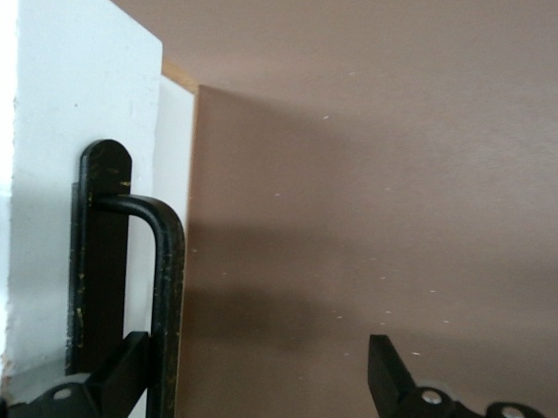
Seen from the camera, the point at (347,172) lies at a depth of 282 mm.
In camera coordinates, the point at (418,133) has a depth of 271 mm.
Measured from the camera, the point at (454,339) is 269 mm away.
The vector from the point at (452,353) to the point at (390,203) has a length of 121 mm.
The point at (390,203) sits 276 mm from the camera.
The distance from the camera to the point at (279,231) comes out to 293 mm.
